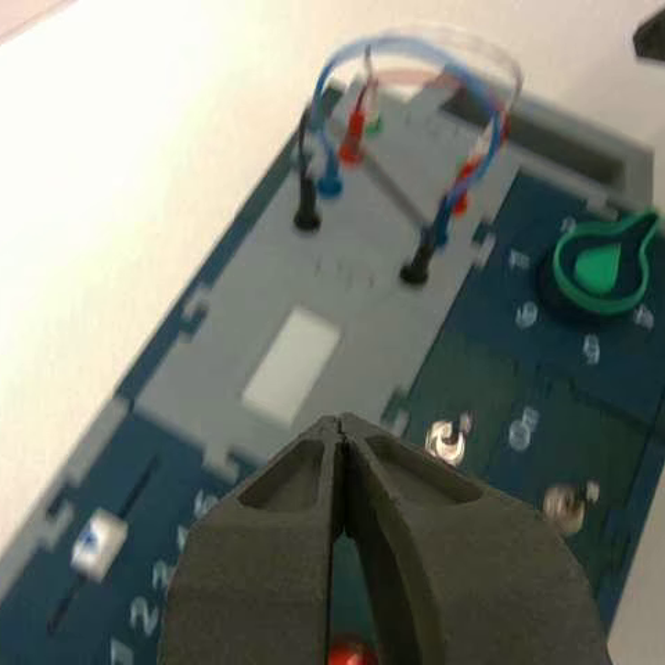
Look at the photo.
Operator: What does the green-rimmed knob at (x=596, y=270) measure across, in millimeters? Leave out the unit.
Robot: 42
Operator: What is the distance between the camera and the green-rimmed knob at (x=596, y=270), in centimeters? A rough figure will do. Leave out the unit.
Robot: 26
